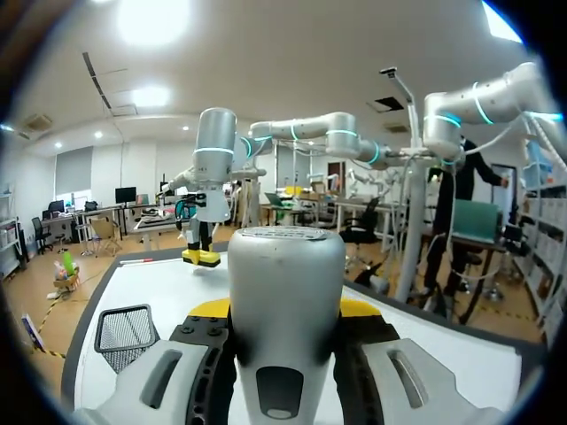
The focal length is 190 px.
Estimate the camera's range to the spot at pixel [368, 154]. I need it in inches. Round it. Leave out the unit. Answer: 30
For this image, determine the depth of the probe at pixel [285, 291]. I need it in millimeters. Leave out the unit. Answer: 63
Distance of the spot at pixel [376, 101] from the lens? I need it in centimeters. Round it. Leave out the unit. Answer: 257
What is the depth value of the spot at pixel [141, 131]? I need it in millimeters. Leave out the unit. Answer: 3055
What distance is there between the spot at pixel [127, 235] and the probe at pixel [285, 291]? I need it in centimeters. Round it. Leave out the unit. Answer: 533
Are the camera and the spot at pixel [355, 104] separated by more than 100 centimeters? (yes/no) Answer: Yes.
